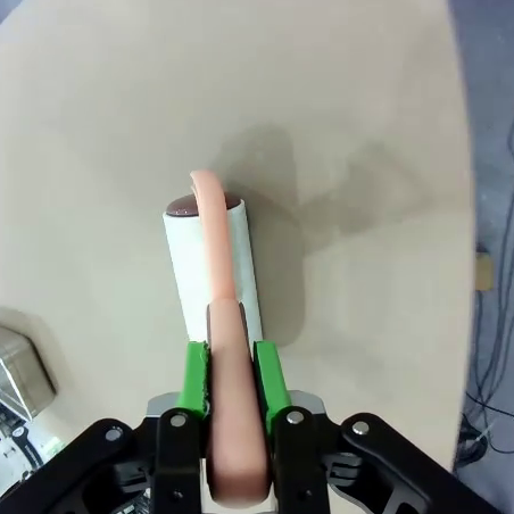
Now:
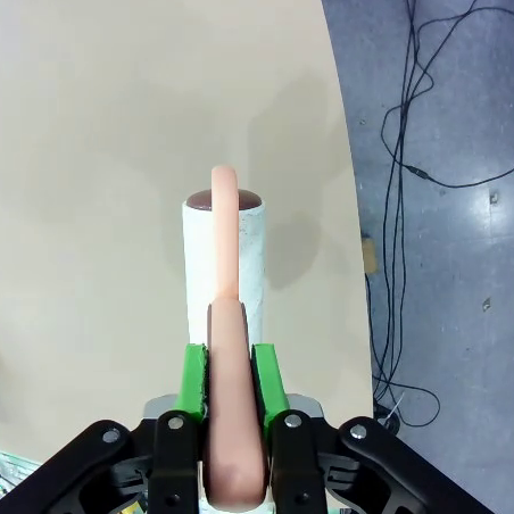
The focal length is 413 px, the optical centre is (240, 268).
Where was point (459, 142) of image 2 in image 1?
out of view
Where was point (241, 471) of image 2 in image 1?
moved
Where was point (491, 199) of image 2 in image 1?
out of view
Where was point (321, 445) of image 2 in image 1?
on the gripper
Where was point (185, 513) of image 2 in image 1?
on the gripper
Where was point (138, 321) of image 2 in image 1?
hidden
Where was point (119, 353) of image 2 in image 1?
hidden
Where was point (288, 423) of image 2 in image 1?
on the gripper
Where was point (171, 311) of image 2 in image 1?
hidden
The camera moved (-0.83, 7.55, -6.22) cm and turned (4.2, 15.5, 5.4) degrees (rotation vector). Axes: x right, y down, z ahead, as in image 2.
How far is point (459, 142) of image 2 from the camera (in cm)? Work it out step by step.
In image 1: out of view, so can't triangulate
Estimated depth ~ 99.6 cm
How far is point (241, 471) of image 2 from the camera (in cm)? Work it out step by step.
In image 1: it moved, so can't triangulate
Estimated depth ~ 10.3 cm
